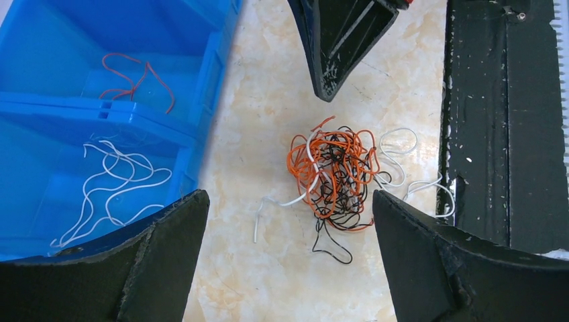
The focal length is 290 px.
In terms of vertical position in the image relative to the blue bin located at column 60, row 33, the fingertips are further down.
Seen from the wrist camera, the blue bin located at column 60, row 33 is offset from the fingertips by 0.305 metres left.
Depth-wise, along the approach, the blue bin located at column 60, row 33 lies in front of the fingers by 0.292 metres.
